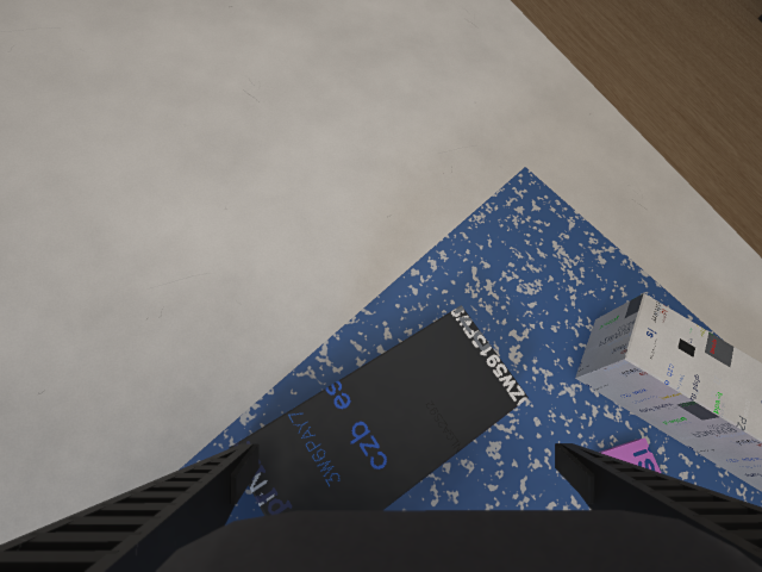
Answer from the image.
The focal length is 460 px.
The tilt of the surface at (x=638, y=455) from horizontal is 0°.
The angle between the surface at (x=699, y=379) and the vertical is 90°.
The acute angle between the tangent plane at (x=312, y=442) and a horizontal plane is 0°.
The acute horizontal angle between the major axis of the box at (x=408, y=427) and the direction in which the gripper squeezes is 34°.
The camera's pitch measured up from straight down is 27°.
